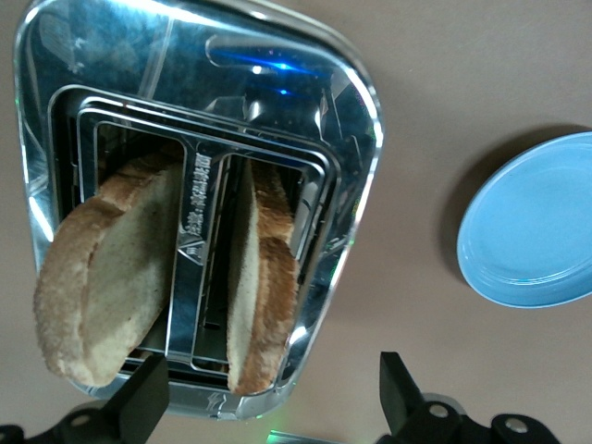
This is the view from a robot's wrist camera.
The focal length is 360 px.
What's the distance to the spot at pixel (221, 144) from the camera position? -> Estimated at 146 mm.
What's the range from the camera to the spot at pixel (324, 363)? -> Roughly 480 mm from the viewpoint.
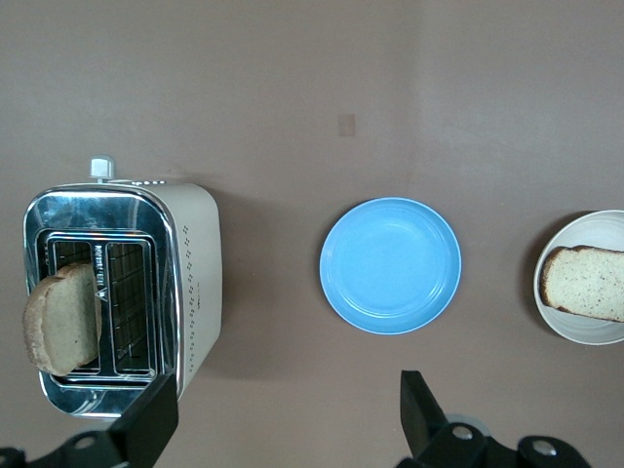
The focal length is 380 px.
What's the distance to the spot at pixel (539, 282) from the camera position? -> Estimated at 542 mm.
What's the range from the camera to the spot at pixel (184, 115)? -> Roughly 518 mm from the viewpoint.
